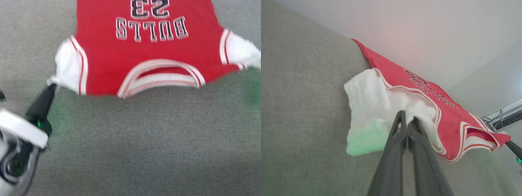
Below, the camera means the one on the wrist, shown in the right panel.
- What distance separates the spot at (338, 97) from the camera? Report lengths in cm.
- 19.7 cm
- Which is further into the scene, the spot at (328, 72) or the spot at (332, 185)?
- the spot at (328, 72)
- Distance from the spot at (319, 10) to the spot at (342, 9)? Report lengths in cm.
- 5.8 cm
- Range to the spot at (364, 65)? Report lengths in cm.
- 27.8 cm
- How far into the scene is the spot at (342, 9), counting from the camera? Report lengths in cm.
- 36.5 cm
